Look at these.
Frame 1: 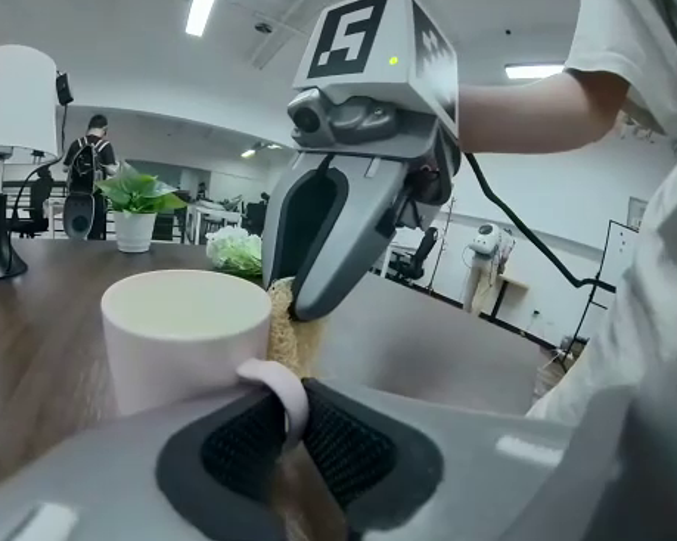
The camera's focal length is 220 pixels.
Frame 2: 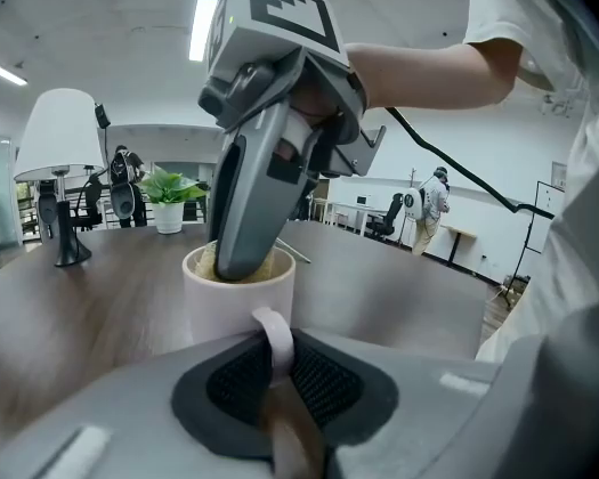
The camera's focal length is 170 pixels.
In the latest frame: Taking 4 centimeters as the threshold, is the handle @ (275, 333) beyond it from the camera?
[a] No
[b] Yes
b

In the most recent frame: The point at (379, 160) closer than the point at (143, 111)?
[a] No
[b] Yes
a

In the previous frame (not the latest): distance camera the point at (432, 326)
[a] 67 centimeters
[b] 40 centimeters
b

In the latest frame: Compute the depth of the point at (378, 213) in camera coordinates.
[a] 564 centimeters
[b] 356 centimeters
b

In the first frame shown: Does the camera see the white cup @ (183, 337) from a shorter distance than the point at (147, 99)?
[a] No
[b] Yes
b

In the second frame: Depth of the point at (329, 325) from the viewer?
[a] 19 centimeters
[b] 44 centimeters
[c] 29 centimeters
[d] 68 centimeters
a

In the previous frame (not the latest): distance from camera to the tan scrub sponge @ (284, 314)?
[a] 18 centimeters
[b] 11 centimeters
b

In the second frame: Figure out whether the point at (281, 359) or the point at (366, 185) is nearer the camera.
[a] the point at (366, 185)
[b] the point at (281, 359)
b

